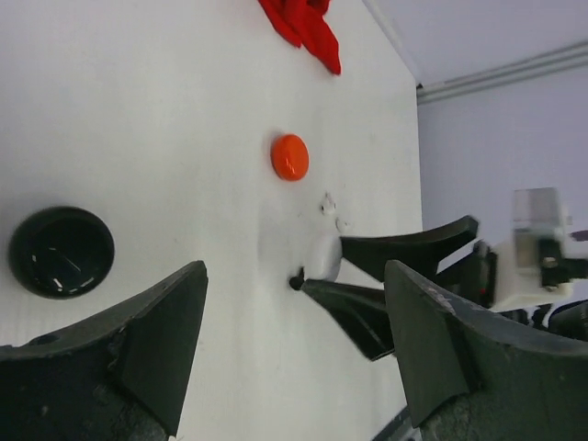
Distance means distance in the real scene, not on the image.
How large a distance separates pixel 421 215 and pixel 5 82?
770 millimetres

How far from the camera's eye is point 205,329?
0.277 metres

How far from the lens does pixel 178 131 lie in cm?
26.8

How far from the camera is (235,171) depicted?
1.041 feet

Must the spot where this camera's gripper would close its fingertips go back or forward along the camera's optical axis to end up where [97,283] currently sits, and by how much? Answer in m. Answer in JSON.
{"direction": "forward", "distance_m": 0.046}

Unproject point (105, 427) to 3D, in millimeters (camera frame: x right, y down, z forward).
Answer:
(-39, 41, 70)

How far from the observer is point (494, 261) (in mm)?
246

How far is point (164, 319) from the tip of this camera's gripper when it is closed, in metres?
0.062

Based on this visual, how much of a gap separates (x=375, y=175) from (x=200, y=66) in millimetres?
372

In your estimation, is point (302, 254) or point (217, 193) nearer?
point (217, 193)

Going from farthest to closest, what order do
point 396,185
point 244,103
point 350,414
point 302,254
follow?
point 396,185
point 350,414
point 302,254
point 244,103

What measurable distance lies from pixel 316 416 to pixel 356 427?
113 mm

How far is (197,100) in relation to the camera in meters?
0.286

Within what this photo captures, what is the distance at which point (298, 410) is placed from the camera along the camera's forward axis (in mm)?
371

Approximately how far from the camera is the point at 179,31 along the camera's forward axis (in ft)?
0.901

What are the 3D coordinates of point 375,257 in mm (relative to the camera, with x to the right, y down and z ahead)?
(65, 33, 308)

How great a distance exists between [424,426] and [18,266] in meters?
0.186

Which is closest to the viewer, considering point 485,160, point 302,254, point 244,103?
point 244,103

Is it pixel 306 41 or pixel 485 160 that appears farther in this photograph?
pixel 485 160

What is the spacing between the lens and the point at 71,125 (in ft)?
0.672

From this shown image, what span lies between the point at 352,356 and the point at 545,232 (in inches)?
13.64

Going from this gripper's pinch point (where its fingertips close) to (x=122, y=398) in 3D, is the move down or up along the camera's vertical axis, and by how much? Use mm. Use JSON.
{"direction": "down", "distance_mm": 19}

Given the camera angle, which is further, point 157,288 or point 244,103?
point 244,103

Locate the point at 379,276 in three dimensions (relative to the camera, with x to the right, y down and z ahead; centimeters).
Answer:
(7.1, 5.0, 31.9)

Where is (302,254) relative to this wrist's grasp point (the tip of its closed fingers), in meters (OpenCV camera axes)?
(0.006, 0.020, 0.249)

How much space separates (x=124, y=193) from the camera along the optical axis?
0.752ft

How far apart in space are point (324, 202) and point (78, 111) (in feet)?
0.950
